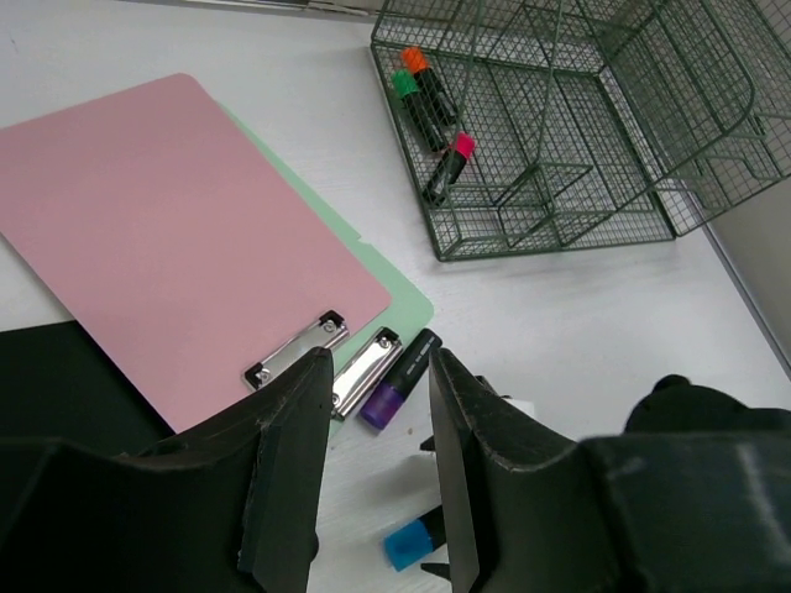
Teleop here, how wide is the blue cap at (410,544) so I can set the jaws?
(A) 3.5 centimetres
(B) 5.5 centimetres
(A)
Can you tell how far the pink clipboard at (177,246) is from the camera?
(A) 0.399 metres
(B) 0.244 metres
(A)
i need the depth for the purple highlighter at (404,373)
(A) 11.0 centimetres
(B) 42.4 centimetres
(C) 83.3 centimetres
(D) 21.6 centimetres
(B)
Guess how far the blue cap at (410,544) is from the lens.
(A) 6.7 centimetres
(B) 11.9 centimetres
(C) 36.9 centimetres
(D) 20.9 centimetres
(C)
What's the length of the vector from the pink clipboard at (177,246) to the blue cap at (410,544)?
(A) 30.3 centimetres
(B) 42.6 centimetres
(A)
